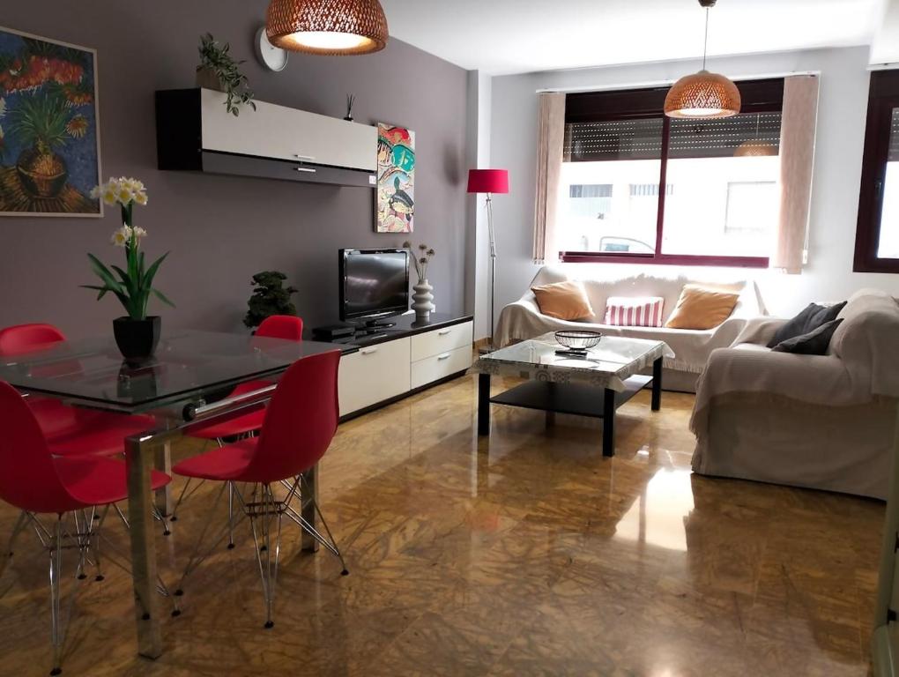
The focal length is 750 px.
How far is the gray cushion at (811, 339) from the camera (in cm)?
374.8
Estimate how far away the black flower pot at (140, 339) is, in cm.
265.0
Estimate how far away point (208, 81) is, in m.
3.928
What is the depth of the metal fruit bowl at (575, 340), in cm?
473.4
